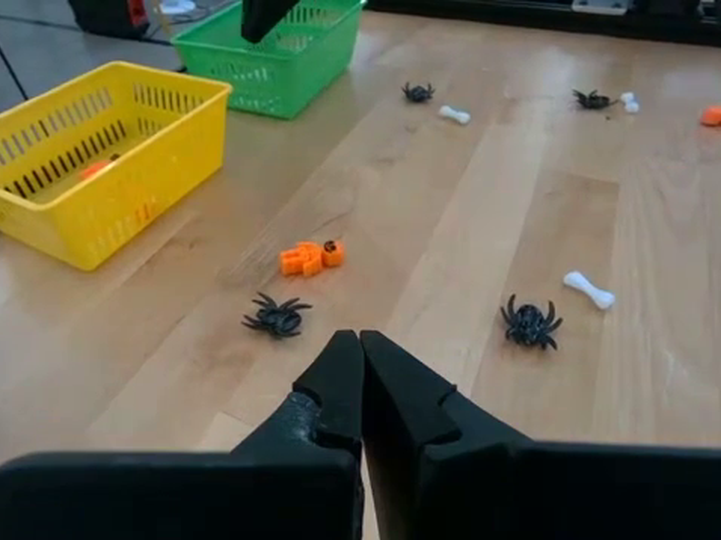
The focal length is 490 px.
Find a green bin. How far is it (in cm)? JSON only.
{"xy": [279, 70], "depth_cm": 37.4}
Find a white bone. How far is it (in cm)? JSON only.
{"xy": [575, 279], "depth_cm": 24.6}
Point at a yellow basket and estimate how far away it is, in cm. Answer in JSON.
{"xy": [139, 113], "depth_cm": 36.2}
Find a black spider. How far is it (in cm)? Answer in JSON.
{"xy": [531, 329], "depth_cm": 22.5}
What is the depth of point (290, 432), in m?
0.063
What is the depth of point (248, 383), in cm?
21.7
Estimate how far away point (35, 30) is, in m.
3.167
